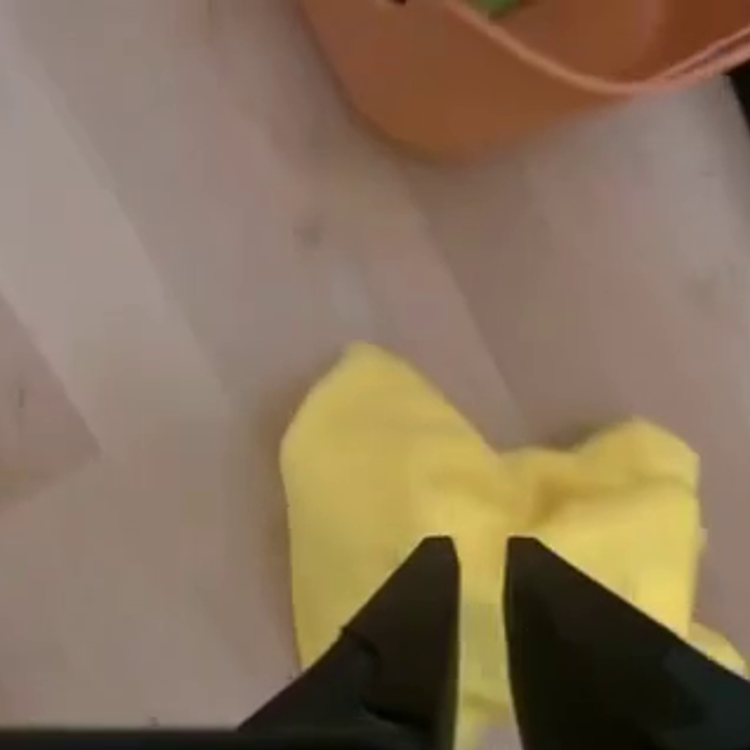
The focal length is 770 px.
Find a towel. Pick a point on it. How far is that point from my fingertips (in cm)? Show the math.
Where the fingertips would meet: pixel (484, 558), depth ~ 10.9 cm
Towel: pixel (397, 475), depth ~ 22.2 cm
Forward = object depth - fingertip depth = 22.2 - 10.9 = 11.3 cm
Right of the fingertips ~ -1.4 cm
Down from the fingertips ~ -0.5 cm
Distance = sqrt(forward**2 + right**2 + down**2) = sqrt(11.3**2 + (-1.4)**2 + (-0.5)**2) = 11.4 cm
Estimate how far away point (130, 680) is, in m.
0.261
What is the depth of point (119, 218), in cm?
25.2
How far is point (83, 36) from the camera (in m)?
0.245
